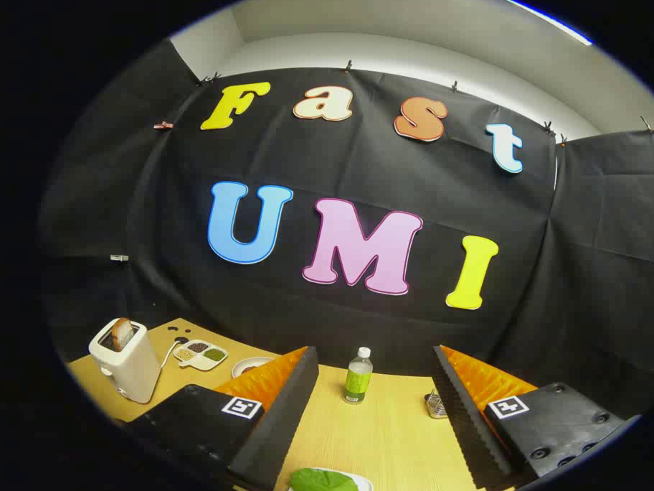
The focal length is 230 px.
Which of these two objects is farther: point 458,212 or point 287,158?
point 287,158

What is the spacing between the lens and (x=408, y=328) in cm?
72.4

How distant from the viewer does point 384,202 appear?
73.4 centimetres

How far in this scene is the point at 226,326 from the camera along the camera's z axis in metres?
0.83

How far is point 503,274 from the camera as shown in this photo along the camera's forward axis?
0.67 meters

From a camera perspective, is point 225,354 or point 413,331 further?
point 413,331

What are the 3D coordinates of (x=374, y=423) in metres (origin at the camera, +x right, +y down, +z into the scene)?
(0.083, 0.500, 0.411)

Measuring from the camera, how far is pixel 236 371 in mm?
569

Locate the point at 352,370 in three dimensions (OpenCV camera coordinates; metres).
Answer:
(0.046, 0.342, 0.491)

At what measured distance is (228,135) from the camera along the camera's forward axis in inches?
32.43

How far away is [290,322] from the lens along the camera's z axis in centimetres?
78.5

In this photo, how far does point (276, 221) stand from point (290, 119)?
0.46 metres

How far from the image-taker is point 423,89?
2.357ft

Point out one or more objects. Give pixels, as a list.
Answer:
- white tray (363, 481)

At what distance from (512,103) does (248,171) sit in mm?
1271

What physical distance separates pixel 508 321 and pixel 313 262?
79.9 cm

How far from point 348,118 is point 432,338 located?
975 mm
